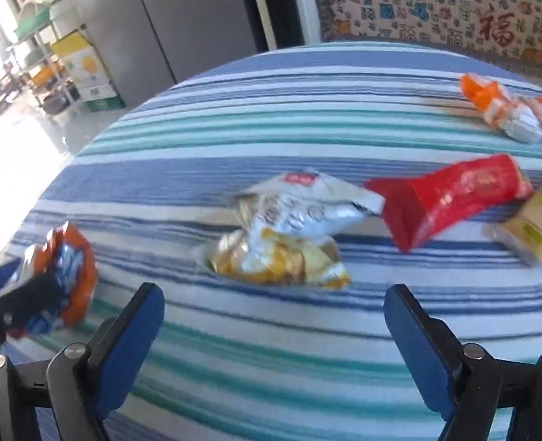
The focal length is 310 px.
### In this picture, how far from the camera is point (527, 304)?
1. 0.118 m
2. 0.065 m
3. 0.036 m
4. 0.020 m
1. 0.118 m

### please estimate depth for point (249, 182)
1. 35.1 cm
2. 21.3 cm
2. 21.3 cm

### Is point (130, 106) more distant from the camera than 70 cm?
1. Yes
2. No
1. Yes

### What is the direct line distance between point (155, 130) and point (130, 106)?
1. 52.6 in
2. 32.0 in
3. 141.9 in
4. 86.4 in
1. 52.6 in

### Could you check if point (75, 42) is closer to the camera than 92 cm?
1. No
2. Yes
1. No

